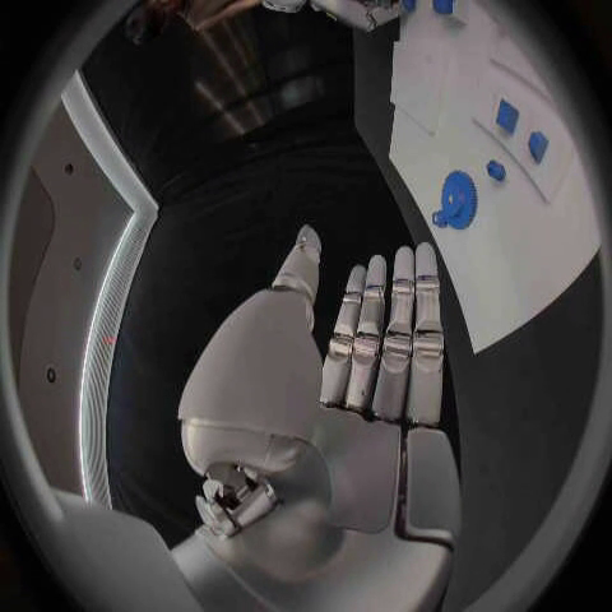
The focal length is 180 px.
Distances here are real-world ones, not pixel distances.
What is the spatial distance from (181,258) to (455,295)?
4.445ft

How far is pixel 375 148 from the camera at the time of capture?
14.80 inches

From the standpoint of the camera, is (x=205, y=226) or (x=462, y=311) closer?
(x=462, y=311)

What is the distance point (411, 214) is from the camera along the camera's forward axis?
296 millimetres

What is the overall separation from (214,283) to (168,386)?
1.695ft

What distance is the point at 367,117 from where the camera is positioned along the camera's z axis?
0.361 metres

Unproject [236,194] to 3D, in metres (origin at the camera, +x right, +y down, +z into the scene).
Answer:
(-0.496, -0.632, 1.057)

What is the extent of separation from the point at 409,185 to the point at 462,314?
0.199 m

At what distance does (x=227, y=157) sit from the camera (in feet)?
3.827

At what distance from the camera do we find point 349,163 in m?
0.942

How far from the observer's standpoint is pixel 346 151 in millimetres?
994

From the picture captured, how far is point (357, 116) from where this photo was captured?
1.385 ft

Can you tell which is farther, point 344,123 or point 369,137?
point 344,123

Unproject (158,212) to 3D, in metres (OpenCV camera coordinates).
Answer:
(-1.562, -0.806, 1.328)

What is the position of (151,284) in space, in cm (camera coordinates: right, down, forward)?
(-118.3, -14.2, 100.1)

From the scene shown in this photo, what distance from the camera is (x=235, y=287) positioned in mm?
809

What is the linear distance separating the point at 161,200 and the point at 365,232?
195.4cm

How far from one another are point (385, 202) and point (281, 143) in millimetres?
877

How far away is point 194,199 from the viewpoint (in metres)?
1.185

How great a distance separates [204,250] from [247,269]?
388 mm

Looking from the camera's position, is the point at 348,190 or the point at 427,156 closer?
the point at 427,156

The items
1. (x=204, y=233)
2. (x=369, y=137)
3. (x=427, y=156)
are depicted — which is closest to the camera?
(x=427, y=156)

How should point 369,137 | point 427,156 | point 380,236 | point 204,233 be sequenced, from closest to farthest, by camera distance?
1. point 427,156
2. point 369,137
3. point 380,236
4. point 204,233
